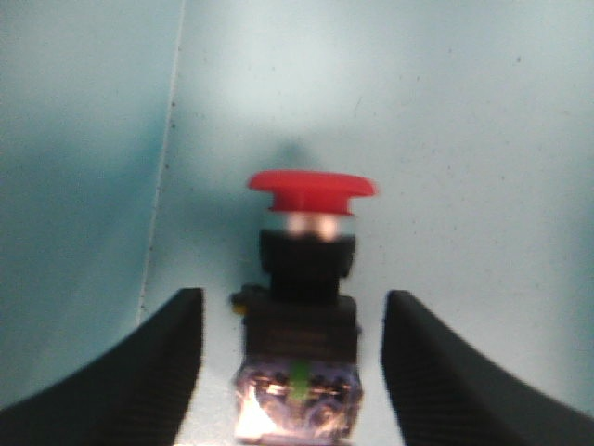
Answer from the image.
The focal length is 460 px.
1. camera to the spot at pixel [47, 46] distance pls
0.101 meters
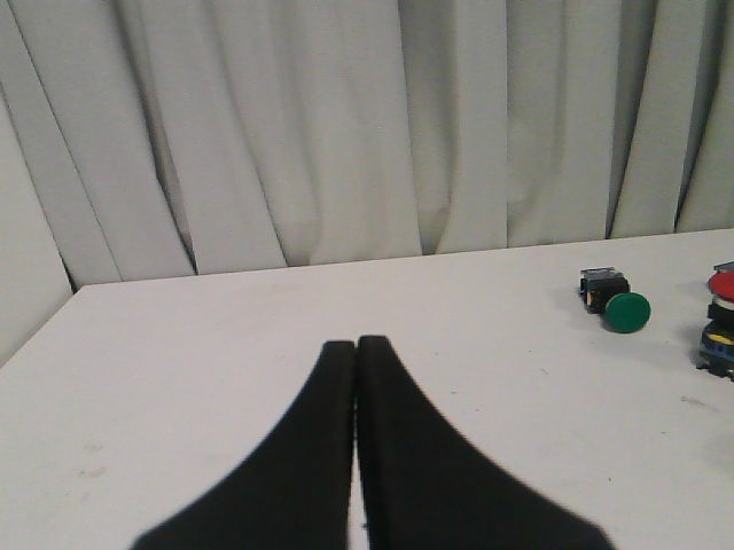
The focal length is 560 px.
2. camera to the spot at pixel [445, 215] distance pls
0.670 meters
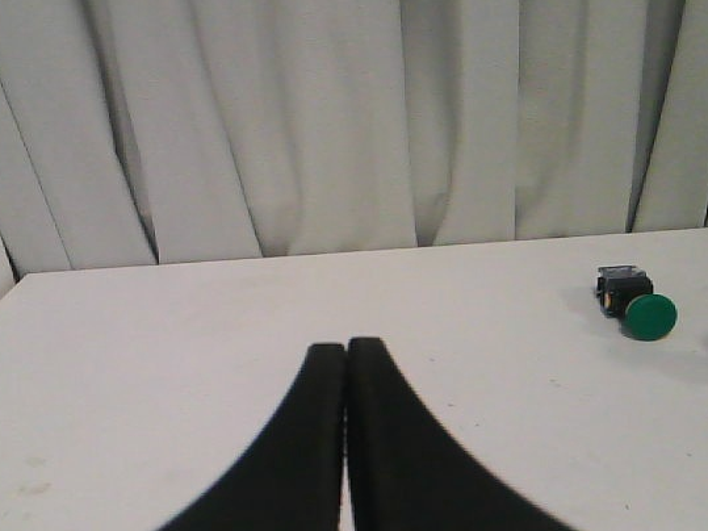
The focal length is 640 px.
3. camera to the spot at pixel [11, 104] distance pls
0.629 meters
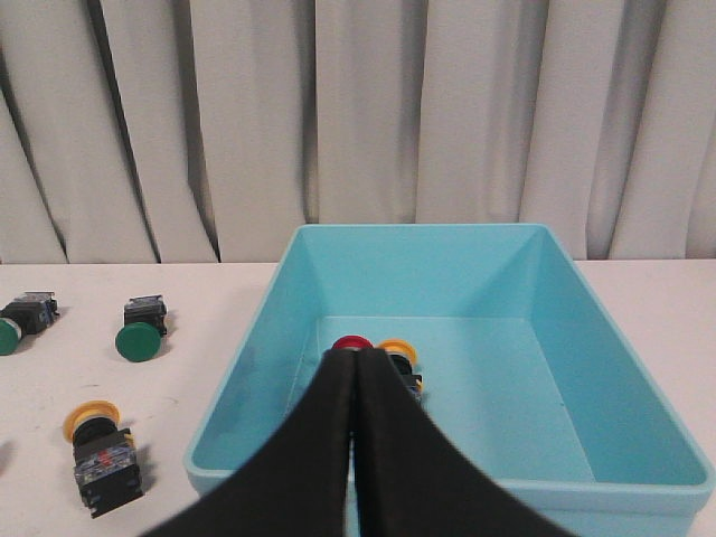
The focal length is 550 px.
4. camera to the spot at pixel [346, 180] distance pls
0.637 meters
